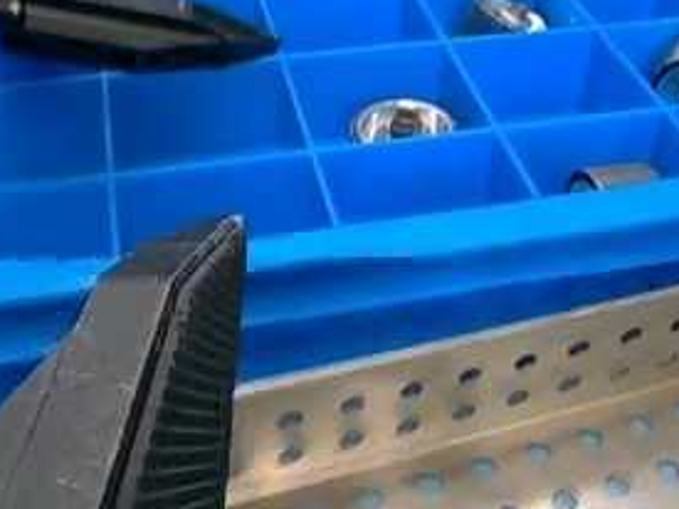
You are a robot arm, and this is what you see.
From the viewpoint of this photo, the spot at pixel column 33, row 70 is 0.314 meters away.
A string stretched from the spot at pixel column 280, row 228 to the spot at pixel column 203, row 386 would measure 0.192 meters.
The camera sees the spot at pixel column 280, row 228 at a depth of 0.273 meters.
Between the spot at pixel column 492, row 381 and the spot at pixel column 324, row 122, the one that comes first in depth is the spot at pixel column 492, row 381.
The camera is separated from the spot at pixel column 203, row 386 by 0.082 meters.
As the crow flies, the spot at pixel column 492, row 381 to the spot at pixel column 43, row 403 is 0.175 meters.
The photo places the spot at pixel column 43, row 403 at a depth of 0.072 meters.
